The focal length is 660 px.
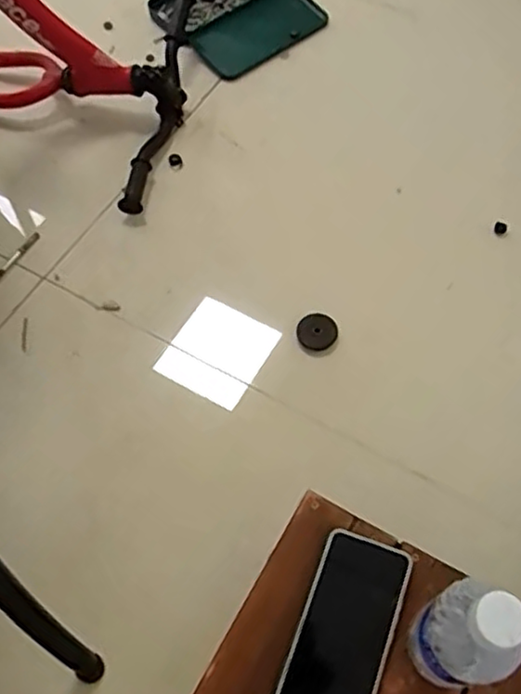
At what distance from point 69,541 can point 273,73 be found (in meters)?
0.824

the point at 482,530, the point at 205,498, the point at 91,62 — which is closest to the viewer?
the point at 482,530

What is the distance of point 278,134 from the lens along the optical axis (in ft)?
3.595

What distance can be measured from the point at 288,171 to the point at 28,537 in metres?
0.651

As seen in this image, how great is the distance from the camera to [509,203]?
0.980 meters

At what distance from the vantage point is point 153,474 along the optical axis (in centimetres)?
87.8

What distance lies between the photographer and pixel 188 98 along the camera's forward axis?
1.124 metres

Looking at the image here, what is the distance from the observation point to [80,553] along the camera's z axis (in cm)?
83.2

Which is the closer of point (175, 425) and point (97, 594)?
point (97, 594)

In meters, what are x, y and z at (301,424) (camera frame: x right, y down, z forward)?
(0.054, 0.100, 0.859)

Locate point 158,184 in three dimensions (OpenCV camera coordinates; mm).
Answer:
(-158, -256, 1053)

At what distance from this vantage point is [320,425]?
2.794ft

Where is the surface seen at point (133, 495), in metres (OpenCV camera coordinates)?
(-0.160, 0.190, 0.868)

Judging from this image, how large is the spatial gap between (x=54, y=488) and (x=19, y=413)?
4.48 inches

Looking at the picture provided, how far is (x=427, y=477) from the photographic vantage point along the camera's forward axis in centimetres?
81.6

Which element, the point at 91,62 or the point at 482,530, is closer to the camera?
the point at 482,530

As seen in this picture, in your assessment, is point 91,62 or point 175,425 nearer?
point 175,425

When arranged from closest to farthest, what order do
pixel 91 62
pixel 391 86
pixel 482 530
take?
pixel 482 530, pixel 91 62, pixel 391 86

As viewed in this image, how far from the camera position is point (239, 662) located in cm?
57.7

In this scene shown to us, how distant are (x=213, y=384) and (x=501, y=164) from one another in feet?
1.909

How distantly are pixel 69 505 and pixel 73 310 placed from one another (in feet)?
0.880

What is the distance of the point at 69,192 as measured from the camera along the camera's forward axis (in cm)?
109.0

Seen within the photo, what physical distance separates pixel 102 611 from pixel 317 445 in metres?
0.317
